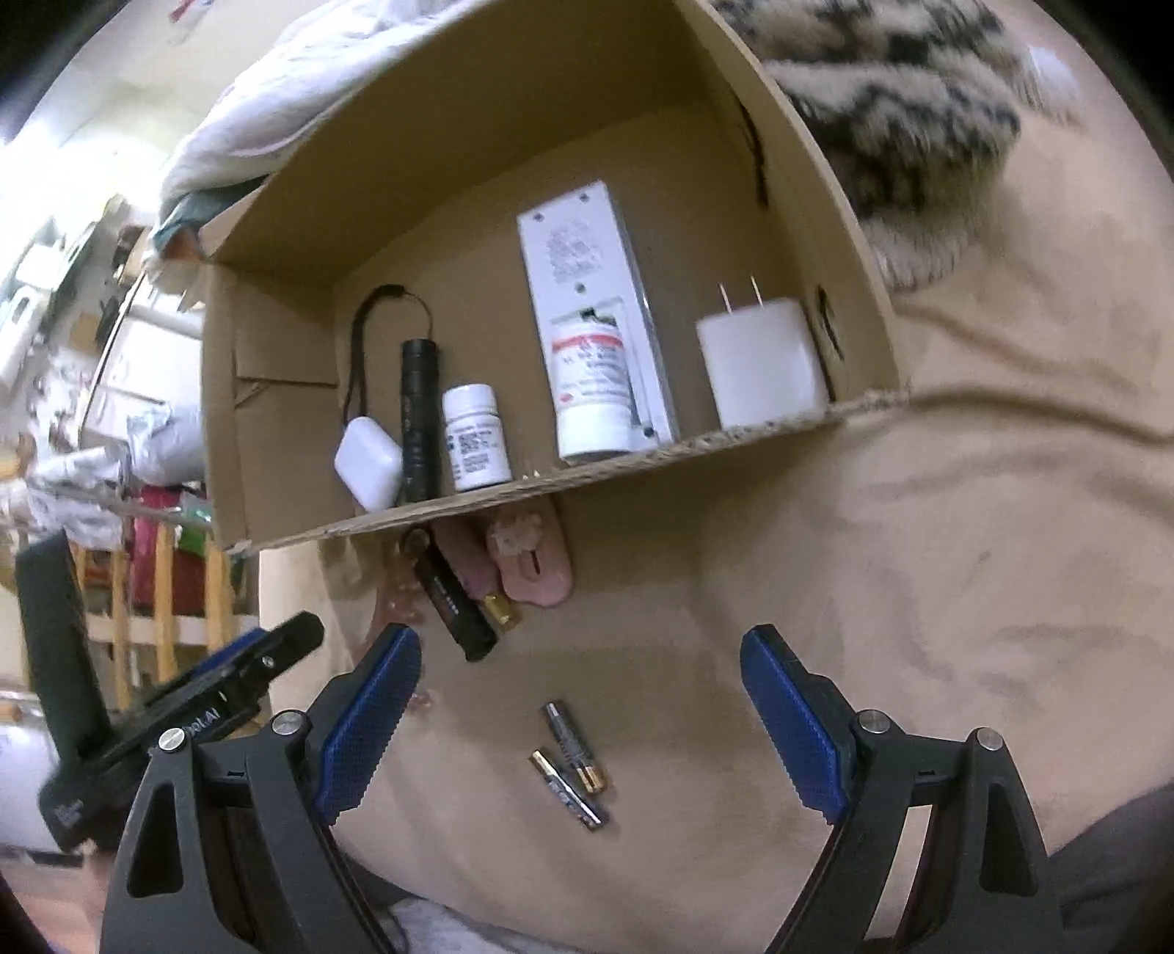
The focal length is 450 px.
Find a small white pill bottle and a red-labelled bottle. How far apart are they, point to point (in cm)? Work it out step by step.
Small white pill bottle: at (477, 437), depth ~ 19.2 cm
Red-labelled bottle: at (591, 381), depth ~ 14.7 cm
Gap in the image plane ~ 5.0 cm
Depth gap = 19.2 - 14.7 = 4.5 cm
Total distance = sqrt(gap in the image plane**2 + depth gap**2) = sqrt(5.0**2 + 4.5**2) = 6.7 cm
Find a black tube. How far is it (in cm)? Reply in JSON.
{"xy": [452, 605], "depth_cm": 20.0}
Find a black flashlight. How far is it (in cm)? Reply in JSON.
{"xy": [419, 412], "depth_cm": 21.4}
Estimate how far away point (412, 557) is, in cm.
22.0
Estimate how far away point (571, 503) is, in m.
0.187
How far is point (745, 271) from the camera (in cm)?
15.3
